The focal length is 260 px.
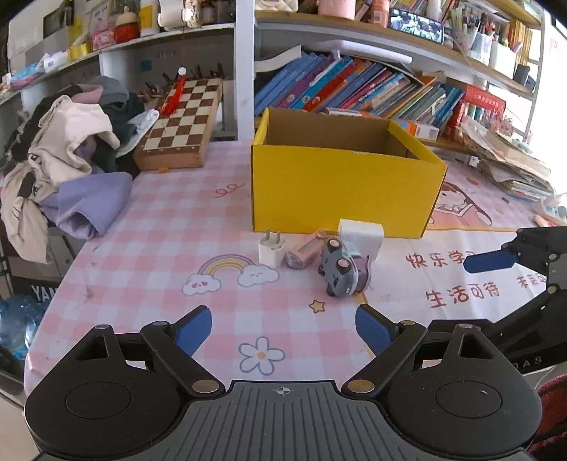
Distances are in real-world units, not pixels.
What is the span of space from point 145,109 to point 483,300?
2.706 feet

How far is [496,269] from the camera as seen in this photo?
0.186 meters

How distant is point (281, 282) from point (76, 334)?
0.786 feet

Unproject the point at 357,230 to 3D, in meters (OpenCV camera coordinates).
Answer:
(0.081, -0.016, 0.287)

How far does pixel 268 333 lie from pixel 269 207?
15.2cm

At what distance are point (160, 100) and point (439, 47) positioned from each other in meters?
0.732

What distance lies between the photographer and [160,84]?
659 mm

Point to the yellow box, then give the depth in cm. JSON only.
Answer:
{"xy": [340, 188], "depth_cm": 29.9}

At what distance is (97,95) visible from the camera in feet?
1.326

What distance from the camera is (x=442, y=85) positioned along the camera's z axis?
0.627m

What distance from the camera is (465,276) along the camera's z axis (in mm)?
295

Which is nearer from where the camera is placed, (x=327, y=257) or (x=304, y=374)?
(x=304, y=374)

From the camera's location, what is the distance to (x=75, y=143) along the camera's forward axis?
303mm

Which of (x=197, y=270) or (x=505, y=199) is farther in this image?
(x=505, y=199)

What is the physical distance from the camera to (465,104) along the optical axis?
0.630 meters

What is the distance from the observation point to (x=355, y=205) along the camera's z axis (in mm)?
314

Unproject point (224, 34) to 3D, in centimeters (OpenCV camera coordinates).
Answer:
(-19.1, -67.3, 63.4)

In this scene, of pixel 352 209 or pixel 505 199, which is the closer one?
pixel 352 209
